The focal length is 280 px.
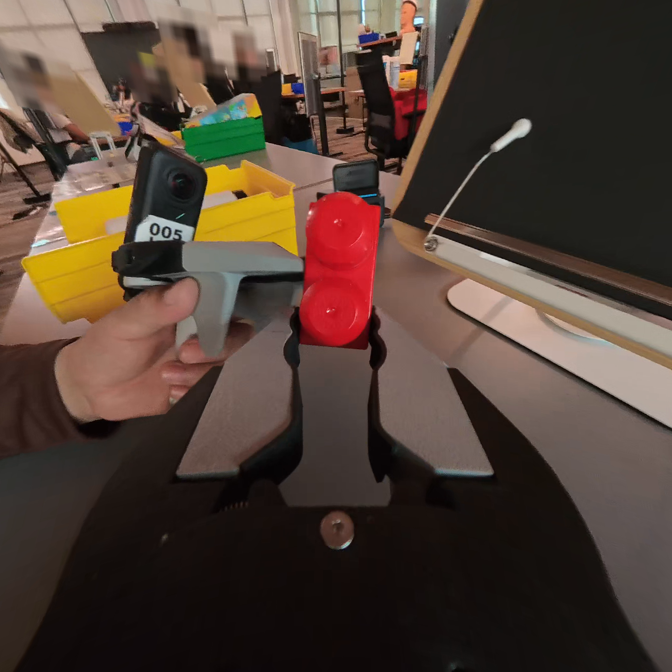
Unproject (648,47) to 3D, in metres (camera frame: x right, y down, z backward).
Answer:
(0.166, -0.153, -0.150)

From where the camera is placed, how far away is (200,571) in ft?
0.147

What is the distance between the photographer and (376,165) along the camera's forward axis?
0.459 metres

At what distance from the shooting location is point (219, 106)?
0.981 metres

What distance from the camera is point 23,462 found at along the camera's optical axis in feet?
0.730

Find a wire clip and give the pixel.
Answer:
[518, 131]

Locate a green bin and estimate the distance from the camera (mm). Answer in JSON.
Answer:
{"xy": [223, 136], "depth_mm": 1007}

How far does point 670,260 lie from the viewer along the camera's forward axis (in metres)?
0.145

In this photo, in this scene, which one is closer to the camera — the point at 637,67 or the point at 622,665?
the point at 622,665

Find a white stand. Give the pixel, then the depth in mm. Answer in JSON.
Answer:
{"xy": [515, 343], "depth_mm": 262}

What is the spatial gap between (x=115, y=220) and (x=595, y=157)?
0.519 m

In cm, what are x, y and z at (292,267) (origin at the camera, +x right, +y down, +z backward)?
(-1.9, -3.0, -12.5)

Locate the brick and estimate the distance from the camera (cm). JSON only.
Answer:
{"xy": [340, 261], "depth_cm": 10.7}

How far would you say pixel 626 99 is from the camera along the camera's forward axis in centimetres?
15.6

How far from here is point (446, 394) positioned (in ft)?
0.274

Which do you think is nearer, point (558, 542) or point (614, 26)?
point (558, 542)

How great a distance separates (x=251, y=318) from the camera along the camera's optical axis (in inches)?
7.73

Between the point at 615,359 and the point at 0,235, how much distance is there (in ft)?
15.771

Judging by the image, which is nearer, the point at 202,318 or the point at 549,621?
the point at 549,621

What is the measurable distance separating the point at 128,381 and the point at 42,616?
0.424 feet

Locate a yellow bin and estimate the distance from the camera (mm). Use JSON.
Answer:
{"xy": [247, 218], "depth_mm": 340}

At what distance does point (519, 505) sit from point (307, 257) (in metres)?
0.103
